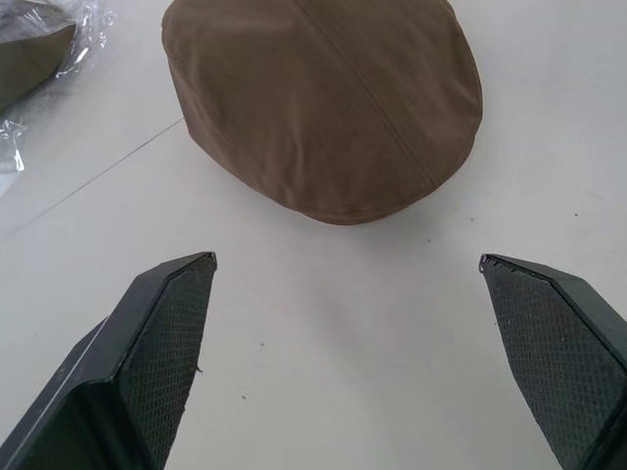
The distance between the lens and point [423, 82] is 23.6 cm.
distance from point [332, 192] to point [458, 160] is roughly 8.1 cm
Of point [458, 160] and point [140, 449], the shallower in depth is point [140, 449].
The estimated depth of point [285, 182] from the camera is 25.0 cm.
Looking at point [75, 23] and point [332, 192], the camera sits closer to point [332, 192].
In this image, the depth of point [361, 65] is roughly 22.1 cm.
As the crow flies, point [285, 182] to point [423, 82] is 10.5 cm.
